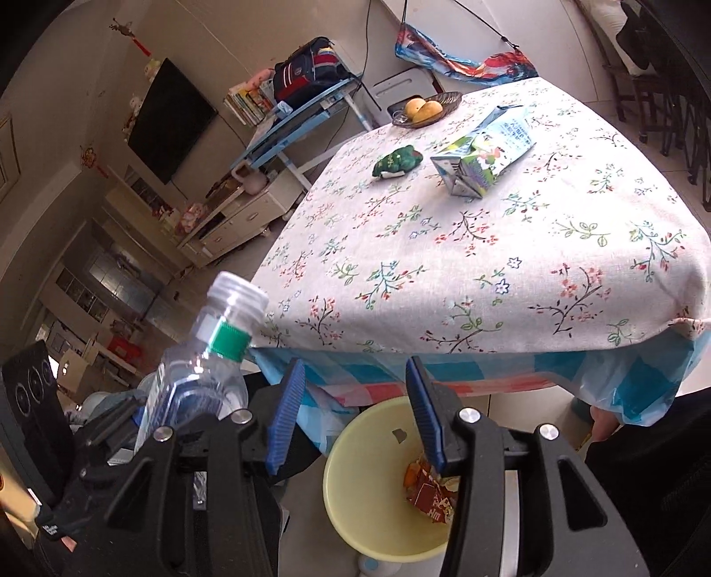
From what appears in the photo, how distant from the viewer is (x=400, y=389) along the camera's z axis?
0.392 meters

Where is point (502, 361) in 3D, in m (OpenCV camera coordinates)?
(0.132, 0.058, 0.216)

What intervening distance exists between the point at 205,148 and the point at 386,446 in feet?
7.877

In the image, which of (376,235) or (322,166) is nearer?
(376,235)

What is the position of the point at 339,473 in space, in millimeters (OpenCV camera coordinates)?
(-23, 241, 319)

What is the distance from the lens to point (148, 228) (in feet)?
9.971

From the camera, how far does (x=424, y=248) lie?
20.7 cm

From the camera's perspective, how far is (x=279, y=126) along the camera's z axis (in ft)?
3.360

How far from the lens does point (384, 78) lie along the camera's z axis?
44.29 inches

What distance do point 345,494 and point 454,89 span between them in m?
1.441

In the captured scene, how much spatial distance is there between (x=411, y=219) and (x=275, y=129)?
1.151 meters

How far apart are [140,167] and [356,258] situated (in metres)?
3.257

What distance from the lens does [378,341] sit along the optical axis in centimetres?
21.8

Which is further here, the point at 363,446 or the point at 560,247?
the point at 363,446

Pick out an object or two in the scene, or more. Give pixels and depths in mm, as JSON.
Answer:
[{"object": "yellow bin", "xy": [356, 488], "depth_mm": 330}]

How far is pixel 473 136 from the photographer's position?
20.4cm

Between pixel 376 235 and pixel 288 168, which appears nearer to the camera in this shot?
pixel 376 235

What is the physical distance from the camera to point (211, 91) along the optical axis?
1.296 m
